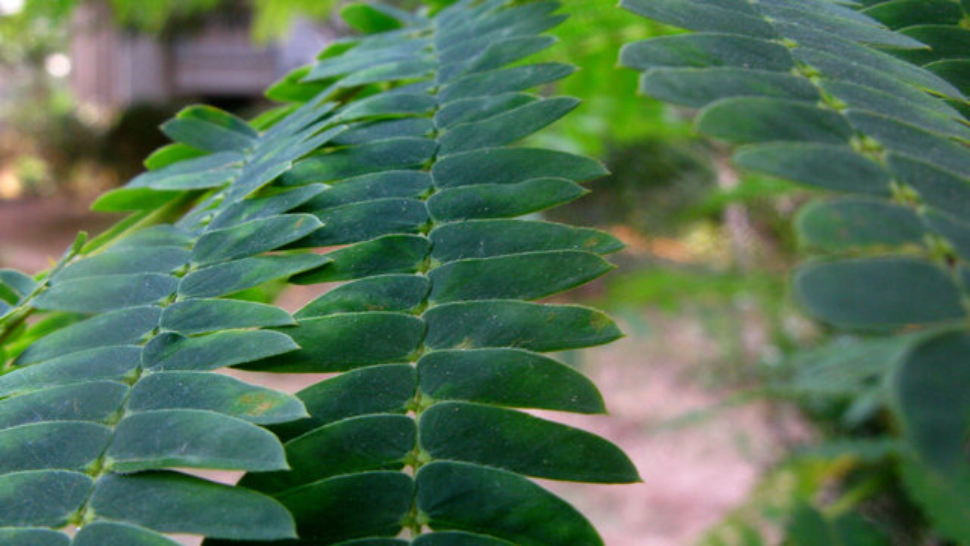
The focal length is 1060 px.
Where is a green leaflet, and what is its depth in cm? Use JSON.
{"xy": [522, 445], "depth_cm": 12.4}
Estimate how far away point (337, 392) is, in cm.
13.1
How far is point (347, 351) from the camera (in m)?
0.136
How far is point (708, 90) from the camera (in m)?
0.127
